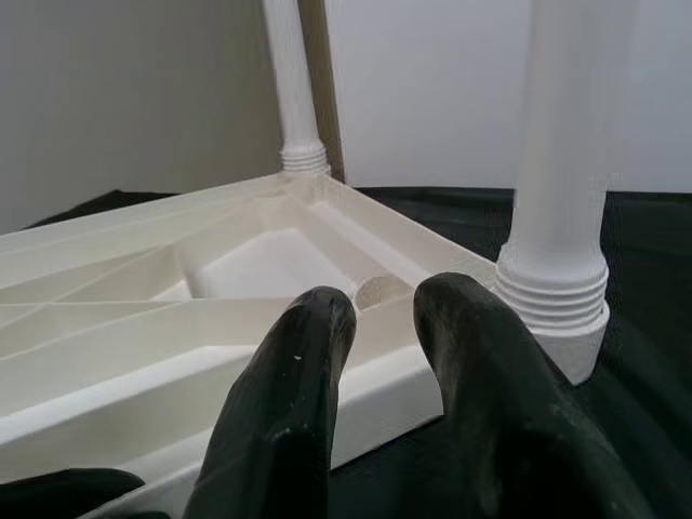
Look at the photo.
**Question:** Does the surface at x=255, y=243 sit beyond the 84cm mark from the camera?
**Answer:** no

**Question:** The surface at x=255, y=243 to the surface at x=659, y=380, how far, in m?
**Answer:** Straight line: 0.290m.

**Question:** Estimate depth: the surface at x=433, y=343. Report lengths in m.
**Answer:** I'd say 0.087m.

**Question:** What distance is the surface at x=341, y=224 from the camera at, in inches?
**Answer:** Approximately 14.1in.

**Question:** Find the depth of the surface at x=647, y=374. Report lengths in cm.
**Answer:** Its depth is about 20.8cm.

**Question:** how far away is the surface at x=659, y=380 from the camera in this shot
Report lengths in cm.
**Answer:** 20.5cm.

